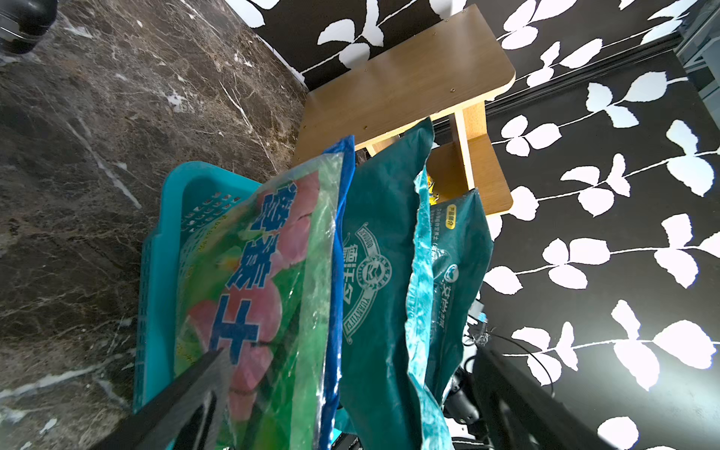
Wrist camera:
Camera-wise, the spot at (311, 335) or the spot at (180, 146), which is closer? The spot at (311, 335).
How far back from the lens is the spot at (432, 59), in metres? 0.457m.
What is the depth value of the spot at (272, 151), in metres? 0.463m.
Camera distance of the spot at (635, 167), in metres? 0.703m.
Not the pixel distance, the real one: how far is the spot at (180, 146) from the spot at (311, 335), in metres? 0.305m.
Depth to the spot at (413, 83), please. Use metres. 0.445m.
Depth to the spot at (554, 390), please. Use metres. 0.711m.
